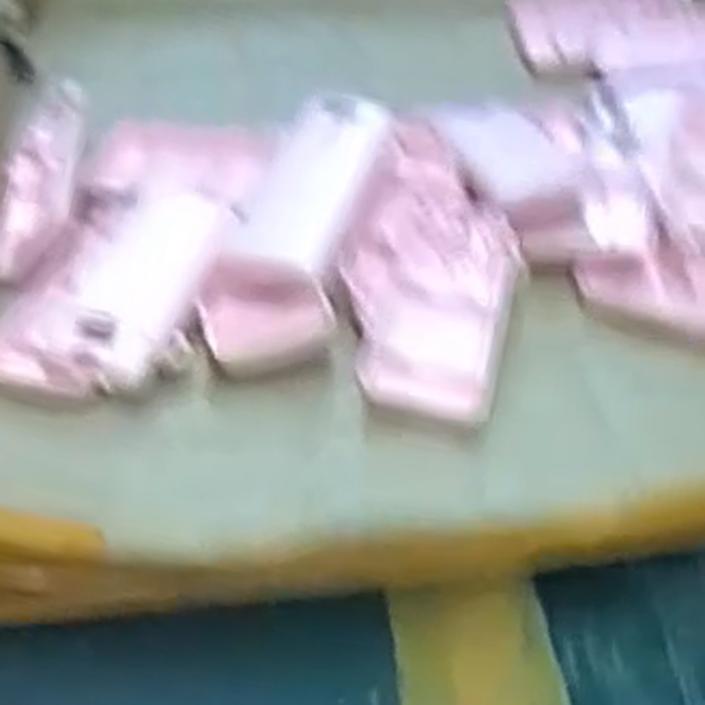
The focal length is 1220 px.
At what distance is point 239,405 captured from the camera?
1.449ft

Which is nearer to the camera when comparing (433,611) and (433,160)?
(433,611)

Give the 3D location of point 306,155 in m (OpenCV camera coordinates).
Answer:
(-0.019, -0.082, 0.504)

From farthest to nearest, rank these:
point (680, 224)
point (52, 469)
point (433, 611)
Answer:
point (680, 224)
point (52, 469)
point (433, 611)

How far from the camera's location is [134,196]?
0.513 meters

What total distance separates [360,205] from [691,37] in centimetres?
22.3

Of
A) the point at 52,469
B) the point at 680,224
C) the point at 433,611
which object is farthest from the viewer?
the point at 680,224

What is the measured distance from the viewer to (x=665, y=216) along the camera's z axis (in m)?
0.481

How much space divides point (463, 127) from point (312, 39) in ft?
0.374

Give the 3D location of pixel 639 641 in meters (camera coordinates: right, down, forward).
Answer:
(0.091, 0.091, 0.387)

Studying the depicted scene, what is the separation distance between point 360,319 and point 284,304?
28mm

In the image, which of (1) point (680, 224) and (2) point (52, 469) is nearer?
(2) point (52, 469)

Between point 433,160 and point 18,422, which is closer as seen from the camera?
point 18,422

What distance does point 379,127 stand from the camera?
0.498 meters

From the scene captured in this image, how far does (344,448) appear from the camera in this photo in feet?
1.422

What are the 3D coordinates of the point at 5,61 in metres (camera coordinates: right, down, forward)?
(-0.158, -0.134, 0.567)

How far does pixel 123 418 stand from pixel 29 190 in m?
0.146

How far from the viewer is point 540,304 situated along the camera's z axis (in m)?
0.486

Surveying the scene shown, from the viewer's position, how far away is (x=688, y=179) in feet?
1.638

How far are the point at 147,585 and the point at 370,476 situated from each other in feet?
0.307

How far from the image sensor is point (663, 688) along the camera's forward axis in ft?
1.237

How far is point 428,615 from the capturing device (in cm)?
37.9

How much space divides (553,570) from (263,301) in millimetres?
149
